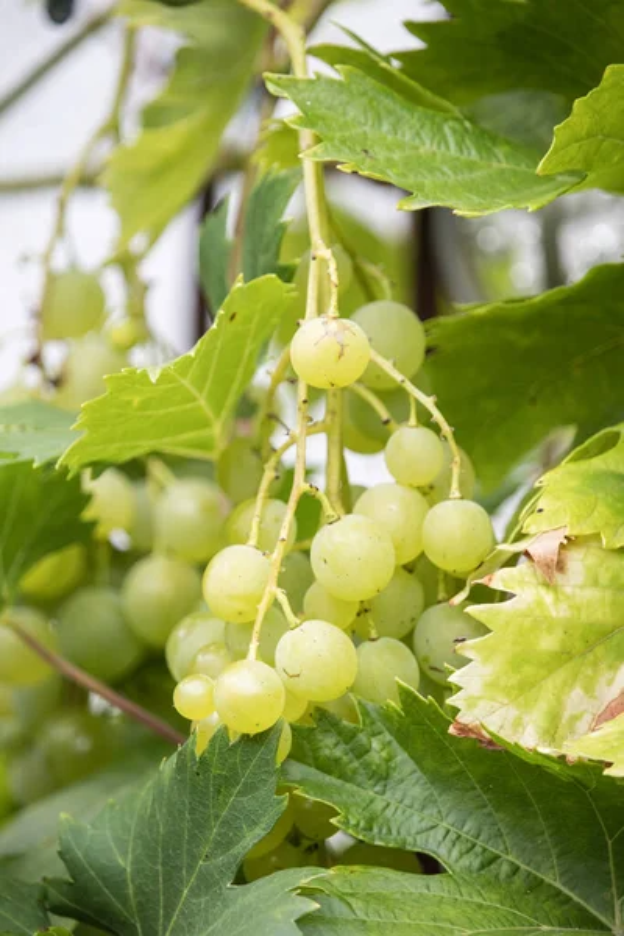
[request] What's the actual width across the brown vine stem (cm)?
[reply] Probably around 0.3cm.
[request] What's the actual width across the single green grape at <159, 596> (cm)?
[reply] Probably around 1.9cm.
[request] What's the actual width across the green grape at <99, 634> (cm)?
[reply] Probably around 1.6cm.
